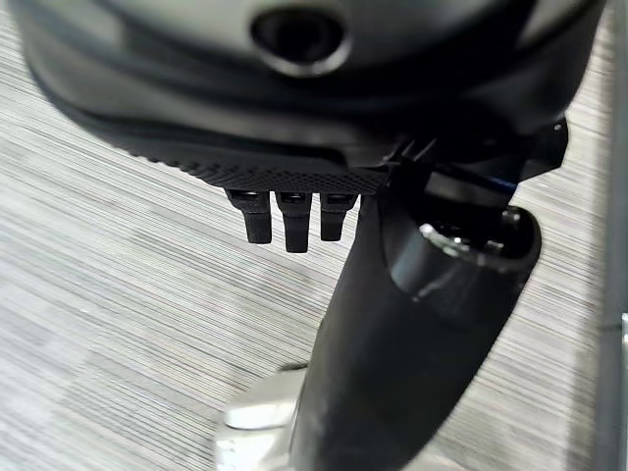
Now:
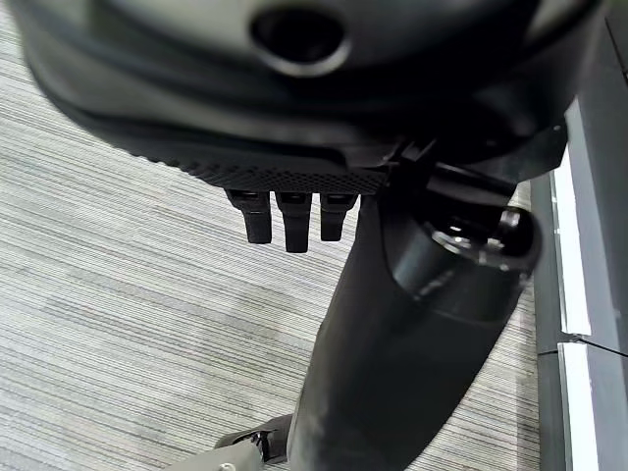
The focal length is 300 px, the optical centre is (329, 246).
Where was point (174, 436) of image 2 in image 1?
[240, 364]
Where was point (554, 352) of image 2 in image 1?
[618, 329]
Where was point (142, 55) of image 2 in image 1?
on the gripper
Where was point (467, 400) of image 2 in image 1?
[519, 366]
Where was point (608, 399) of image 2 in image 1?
out of view
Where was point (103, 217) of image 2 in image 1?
hidden
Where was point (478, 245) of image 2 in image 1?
on the gripper
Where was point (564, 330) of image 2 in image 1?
out of view
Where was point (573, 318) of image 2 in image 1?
out of view
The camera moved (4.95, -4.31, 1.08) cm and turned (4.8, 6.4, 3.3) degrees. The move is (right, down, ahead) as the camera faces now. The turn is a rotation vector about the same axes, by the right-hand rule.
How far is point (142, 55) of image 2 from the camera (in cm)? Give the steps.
Same point in image 1: it moves with the camera, so can't triangulate
Depth by eye ≈ 4.8 cm
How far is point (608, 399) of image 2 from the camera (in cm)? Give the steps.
Same point in image 1: out of view, so can't triangulate
Depth by eye ≈ 52.4 cm
